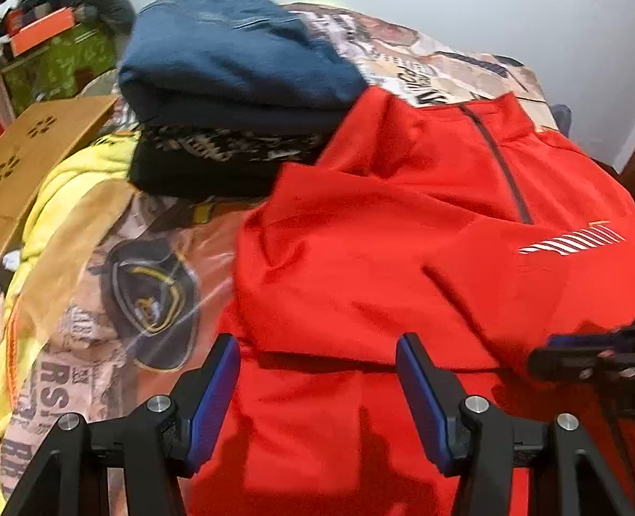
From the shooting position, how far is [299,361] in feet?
0.697

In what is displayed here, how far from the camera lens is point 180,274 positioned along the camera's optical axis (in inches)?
11.46

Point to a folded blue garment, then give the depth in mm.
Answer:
[232,58], 222 mm

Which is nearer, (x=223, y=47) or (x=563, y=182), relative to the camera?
(x=223, y=47)

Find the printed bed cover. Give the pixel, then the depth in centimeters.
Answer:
(125, 288), 26.4 centimeters

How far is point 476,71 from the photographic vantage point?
0.585 meters

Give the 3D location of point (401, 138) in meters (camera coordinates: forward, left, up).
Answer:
(0.295, -0.081, 0.116)

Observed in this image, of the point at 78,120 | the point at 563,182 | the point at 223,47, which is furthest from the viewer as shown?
the point at 78,120

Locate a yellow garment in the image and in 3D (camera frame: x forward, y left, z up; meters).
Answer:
[52,213], at (0.264, 0.286, 0.048)

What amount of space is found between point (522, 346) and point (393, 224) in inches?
5.86

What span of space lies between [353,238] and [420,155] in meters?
0.119

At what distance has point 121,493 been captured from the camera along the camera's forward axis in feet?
0.526

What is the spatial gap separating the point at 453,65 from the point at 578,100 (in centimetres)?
144.1

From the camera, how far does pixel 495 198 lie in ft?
0.925

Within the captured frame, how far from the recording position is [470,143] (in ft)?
1.036

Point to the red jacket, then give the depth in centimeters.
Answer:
(424,245), 26.5 centimeters

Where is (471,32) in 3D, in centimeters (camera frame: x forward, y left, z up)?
(110.9, -70.4, 103.6)

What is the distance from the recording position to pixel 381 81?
1.453ft

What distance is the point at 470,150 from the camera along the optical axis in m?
0.311

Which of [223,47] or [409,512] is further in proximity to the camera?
[223,47]

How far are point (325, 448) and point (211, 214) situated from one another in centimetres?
26.8
